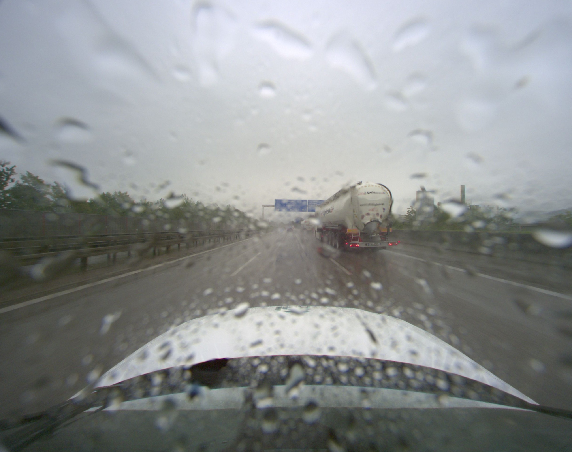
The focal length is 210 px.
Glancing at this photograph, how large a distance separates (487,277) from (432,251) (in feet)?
11.0

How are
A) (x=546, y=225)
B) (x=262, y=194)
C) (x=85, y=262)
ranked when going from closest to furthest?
(x=85, y=262), (x=546, y=225), (x=262, y=194)

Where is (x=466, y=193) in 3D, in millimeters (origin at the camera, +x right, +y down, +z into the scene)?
(58398, -10366, 70795)

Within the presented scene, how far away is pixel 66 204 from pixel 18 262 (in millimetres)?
33994

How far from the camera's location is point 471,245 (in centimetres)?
1164

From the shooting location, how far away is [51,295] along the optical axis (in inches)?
193

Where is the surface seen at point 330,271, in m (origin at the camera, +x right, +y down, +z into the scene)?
(1.87, 2.17, 10.03)

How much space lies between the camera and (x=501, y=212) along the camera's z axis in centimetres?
1815

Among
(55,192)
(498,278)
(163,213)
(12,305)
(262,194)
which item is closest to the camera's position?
(12,305)

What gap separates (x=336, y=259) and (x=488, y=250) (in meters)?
7.67

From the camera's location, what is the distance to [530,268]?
23.8 feet

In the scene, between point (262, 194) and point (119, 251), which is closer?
point (119, 251)

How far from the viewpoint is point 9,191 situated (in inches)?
942

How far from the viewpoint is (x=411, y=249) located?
9.71 m

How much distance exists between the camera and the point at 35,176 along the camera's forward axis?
26.5 m

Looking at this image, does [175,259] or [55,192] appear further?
[55,192]

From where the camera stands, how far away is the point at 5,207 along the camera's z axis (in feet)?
77.4

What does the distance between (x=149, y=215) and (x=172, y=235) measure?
3856 cm

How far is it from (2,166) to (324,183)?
59393 millimetres

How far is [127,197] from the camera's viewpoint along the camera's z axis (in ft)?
130

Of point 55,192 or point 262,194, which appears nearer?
point 55,192

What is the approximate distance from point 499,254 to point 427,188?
28.5 feet

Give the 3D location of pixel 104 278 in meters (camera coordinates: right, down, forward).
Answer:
(-5.56, 1.60, 6.41)
